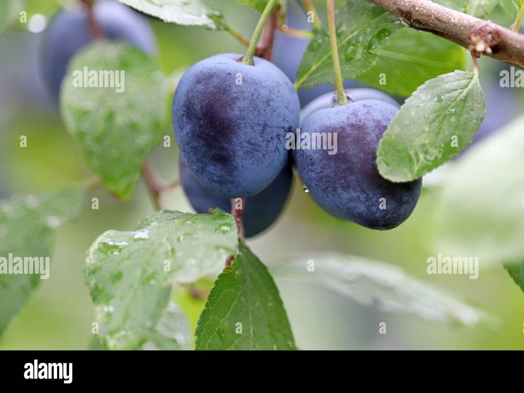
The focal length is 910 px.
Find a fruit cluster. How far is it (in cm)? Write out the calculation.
Pixel: (260, 153)
Edges: (172, 108), (419, 190)
Size in the image = √((419 − 172)² + (190 − 108)²) = 260 px
Actual size ≈ 6.1 cm
Distance from the camera = focal length × actual size / size in the image = 910 × 6.1 / 260 = 21.4 cm
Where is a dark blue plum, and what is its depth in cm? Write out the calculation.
Pixel: (234, 123)
Edges: (232, 54), (237, 196)
Size in the image = √((237 − 232)² + (196 − 54)²) = 142 px
Actual size ≈ 3.3 cm
Distance from the camera = focal length × actual size / size in the image = 910 × 3.3 / 142 = 21.1 cm
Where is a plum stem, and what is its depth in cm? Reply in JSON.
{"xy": [334, 35], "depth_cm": 21.8}
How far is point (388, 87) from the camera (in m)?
0.257
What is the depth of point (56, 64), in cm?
32.3
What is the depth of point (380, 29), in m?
0.229
